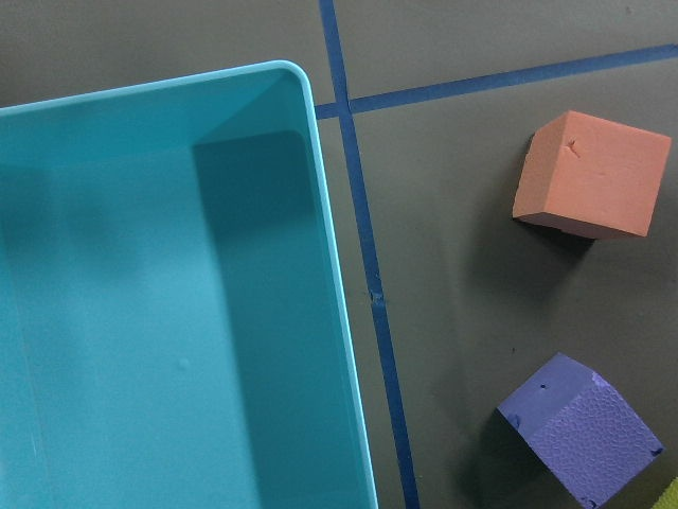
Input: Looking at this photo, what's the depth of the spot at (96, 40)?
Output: About 34.3 centimeters
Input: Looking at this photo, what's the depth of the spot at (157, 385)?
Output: About 35.0 centimeters
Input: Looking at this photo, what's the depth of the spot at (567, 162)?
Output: About 28.8 centimeters
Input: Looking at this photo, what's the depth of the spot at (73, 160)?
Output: About 33.8 centimeters
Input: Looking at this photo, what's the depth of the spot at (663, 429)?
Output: About 35.0 centimeters
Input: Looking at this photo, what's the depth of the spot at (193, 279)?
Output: About 34.7 centimeters
